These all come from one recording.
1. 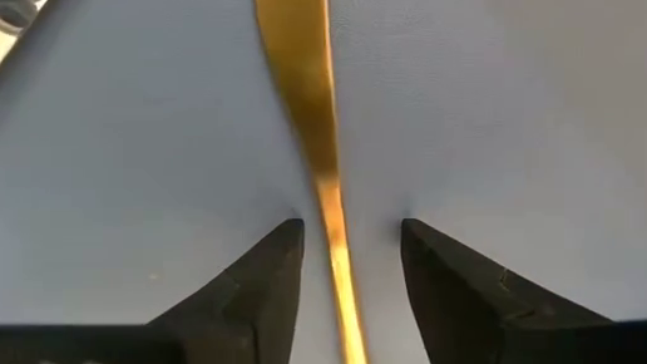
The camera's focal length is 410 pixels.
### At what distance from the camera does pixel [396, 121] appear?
Its depth is about 0.109 m.

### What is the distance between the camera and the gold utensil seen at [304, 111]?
Its depth is about 0.104 m.

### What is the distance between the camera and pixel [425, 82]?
About 0.106 m from the camera.

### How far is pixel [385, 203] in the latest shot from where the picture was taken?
It's about 0.120 m away.

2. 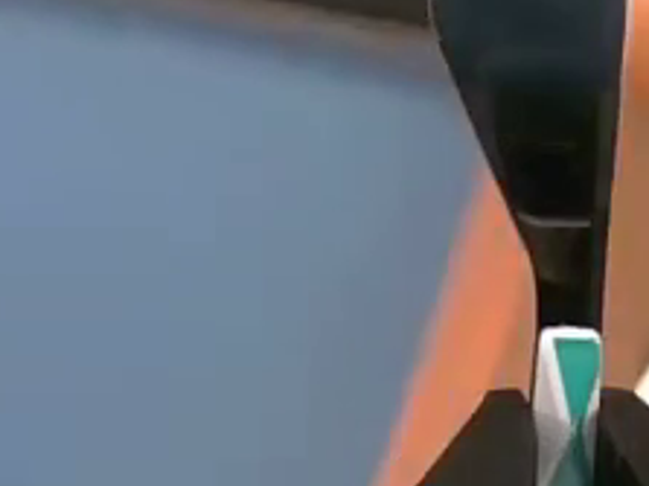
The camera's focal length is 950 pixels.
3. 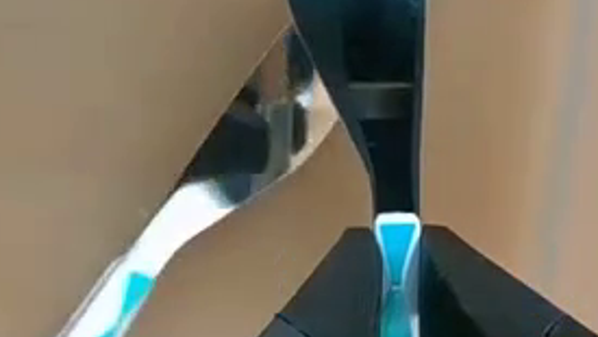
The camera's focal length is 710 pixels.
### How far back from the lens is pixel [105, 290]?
The camera is 0.134 m from pixel [105, 290].

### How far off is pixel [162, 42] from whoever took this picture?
Maybe 0.133 m.

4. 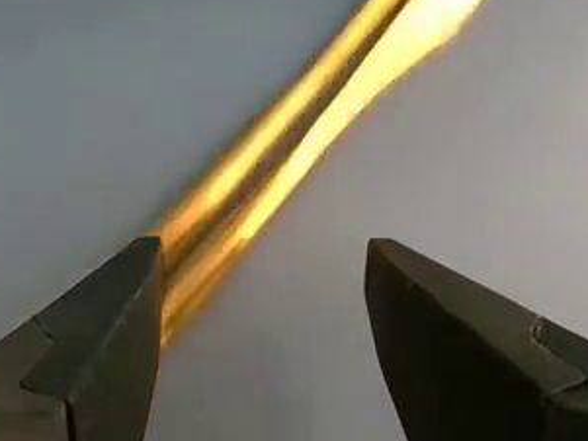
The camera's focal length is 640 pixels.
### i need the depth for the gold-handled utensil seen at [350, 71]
0.140 m.

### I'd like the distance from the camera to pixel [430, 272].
It's about 0.096 m away.

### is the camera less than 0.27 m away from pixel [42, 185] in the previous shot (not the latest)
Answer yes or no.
yes

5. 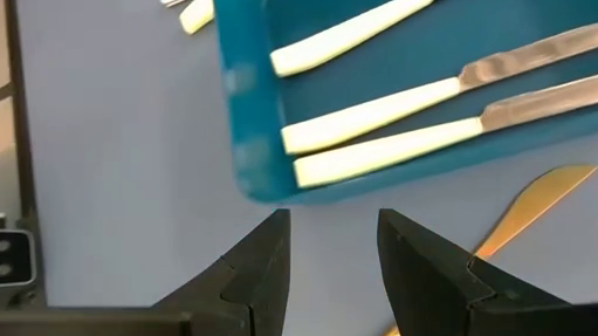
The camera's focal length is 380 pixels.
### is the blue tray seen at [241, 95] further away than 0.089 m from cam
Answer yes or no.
yes

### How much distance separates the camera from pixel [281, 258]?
Maybe 0.080 m.

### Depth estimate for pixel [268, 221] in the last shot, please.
Somewhere near 0.095 m.

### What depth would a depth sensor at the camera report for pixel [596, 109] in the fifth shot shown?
Approximately 0.199 m.

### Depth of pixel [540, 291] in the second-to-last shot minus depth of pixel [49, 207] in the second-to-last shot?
0.024 m more distance.

